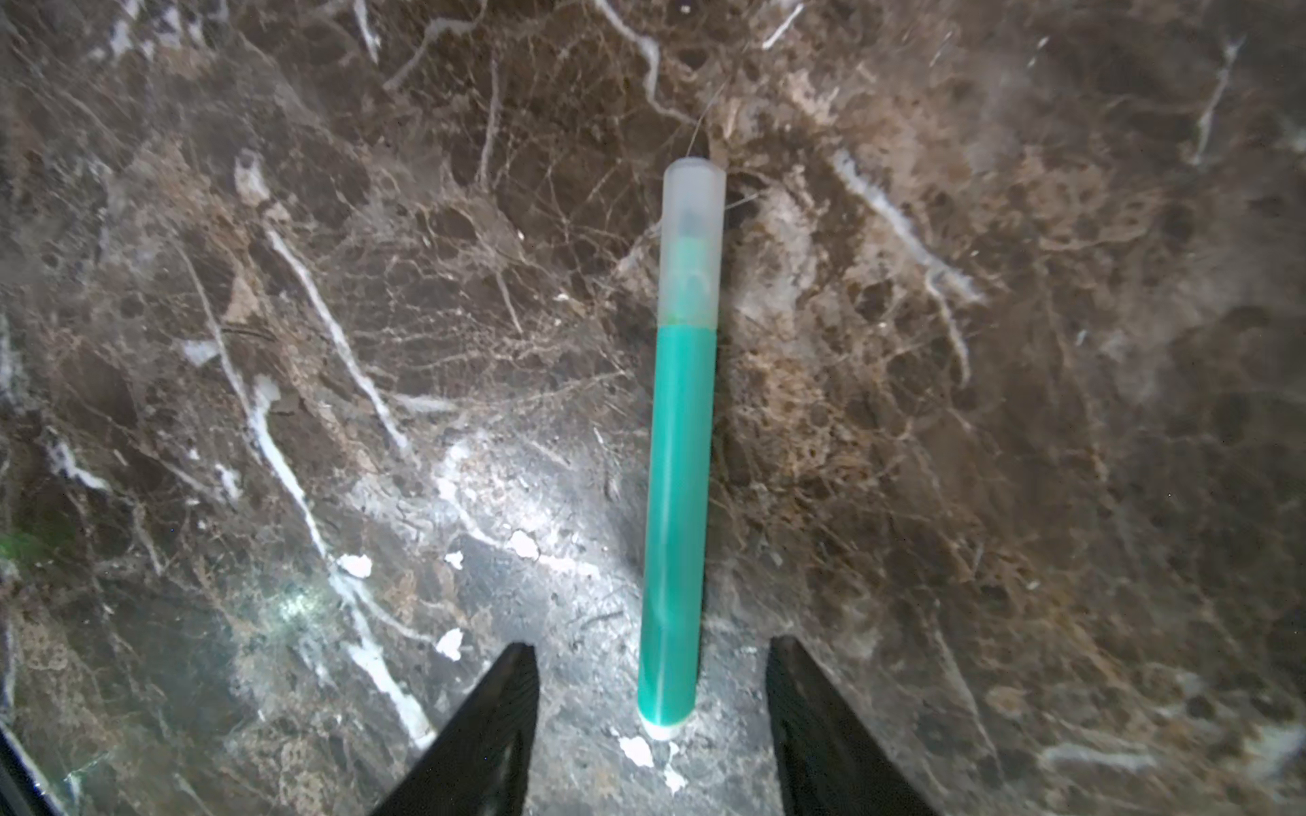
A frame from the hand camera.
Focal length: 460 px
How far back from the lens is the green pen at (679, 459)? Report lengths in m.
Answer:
0.112 m
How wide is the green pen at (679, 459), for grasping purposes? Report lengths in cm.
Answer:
1.5 cm
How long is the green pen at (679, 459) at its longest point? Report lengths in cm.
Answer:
13.3 cm
